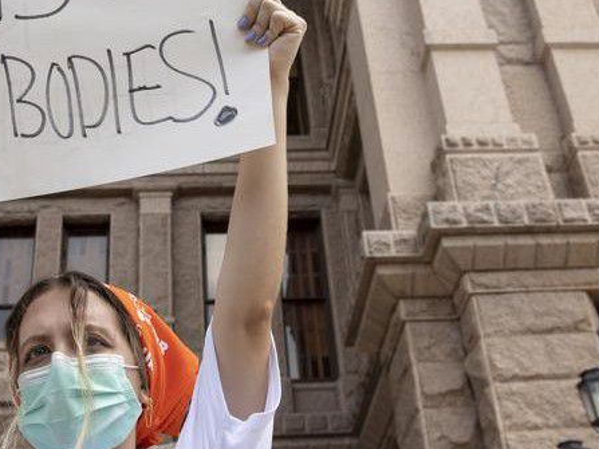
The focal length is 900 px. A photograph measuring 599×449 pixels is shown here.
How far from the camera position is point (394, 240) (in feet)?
27.1

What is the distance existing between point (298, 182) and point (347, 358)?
314 cm

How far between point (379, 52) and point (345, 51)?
2759mm

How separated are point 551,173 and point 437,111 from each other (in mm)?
1226

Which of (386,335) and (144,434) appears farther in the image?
(386,335)

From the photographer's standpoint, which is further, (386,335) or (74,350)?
(386,335)

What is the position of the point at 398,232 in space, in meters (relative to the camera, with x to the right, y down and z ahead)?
(0.87, 0.07, 8.33)

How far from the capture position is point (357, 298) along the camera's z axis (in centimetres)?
874

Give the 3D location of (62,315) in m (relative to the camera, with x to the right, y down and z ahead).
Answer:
(-0.60, 0.23, 2.22)

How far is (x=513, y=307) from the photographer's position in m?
7.83

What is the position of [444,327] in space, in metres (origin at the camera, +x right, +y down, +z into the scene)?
(1.24, 0.90, 8.14)

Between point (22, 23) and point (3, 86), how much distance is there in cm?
25

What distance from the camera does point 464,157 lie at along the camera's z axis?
28.2 ft

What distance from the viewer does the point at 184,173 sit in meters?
14.2

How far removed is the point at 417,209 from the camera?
8.76m

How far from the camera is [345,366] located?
12768 millimetres

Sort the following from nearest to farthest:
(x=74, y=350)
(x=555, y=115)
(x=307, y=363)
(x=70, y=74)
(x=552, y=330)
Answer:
(x=74, y=350) → (x=70, y=74) → (x=552, y=330) → (x=555, y=115) → (x=307, y=363)

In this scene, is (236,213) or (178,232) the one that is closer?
(236,213)

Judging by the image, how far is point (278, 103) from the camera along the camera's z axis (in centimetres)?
254

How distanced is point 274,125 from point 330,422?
10.1 metres

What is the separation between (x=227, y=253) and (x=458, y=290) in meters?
6.03

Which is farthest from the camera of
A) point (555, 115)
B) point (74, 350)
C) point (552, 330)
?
point (555, 115)

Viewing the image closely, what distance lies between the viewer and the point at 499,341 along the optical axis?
24.9 ft
